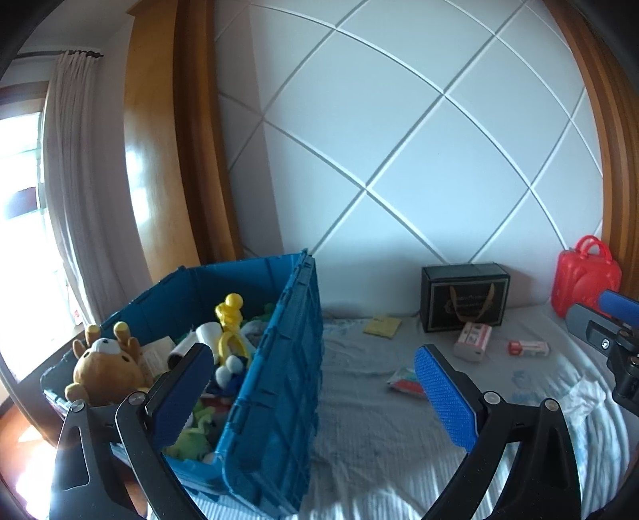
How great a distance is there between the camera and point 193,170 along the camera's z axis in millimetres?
698

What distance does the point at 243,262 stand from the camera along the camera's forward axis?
67.3 cm

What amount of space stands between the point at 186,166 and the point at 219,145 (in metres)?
0.13

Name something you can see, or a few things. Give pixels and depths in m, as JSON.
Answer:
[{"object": "blue container", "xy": [279, 384], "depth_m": 0.238}, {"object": "bed", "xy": [359, 440], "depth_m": 0.414}, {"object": "flat packet", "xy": [403, 380], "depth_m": 0.530}]

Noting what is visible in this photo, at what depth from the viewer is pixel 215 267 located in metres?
0.69

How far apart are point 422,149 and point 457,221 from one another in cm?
25.3

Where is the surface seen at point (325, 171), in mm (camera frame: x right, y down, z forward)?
(33, -322, 726)

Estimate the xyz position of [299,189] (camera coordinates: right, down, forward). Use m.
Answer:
(-0.050, -0.271, 0.766)

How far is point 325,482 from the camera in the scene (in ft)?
1.08

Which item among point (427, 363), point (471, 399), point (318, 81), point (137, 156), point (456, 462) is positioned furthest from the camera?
point (137, 156)

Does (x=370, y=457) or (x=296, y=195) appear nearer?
(x=370, y=457)

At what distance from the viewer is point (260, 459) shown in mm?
154

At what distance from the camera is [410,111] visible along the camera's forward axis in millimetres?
594

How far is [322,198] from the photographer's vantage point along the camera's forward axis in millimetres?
762

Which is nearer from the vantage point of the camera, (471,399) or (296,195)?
(471,399)

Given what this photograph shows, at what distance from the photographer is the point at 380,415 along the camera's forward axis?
0.47m

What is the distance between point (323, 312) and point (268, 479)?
75.5cm

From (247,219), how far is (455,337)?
803 millimetres
